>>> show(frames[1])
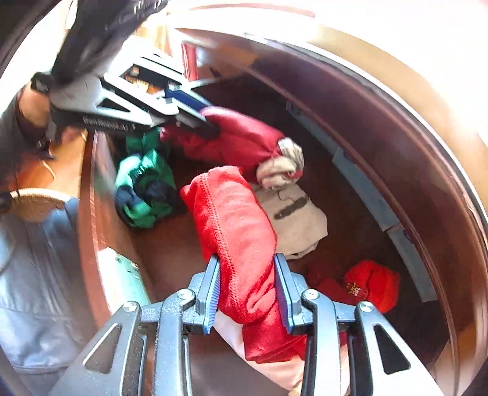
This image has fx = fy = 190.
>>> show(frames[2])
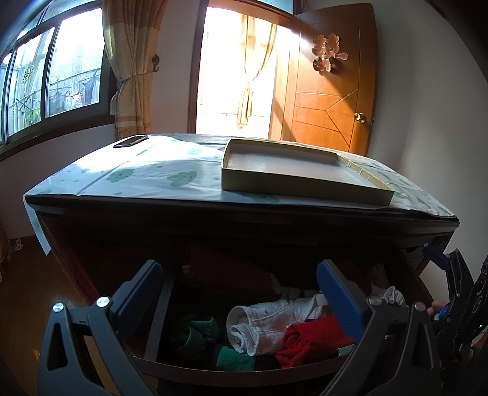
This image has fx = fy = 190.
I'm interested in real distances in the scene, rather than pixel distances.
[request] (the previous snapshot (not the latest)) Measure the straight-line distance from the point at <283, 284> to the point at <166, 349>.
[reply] 0.060 m
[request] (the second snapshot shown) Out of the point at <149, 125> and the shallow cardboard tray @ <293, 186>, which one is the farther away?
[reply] The point at <149, 125>
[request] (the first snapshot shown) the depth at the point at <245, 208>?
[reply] 0.117 m
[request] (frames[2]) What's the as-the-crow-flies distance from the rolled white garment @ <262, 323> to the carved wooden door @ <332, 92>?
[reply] 1.325 m
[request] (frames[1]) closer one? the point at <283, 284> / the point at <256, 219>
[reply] The point at <283, 284>
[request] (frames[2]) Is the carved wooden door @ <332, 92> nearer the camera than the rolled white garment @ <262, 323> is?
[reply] No
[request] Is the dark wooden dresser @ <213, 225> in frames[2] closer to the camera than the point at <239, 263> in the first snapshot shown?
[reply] No
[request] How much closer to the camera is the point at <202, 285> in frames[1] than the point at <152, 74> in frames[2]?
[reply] 0.765 m
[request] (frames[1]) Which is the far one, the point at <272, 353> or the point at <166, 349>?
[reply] The point at <272, 353>
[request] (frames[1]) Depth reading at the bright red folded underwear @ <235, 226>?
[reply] 0.109 m
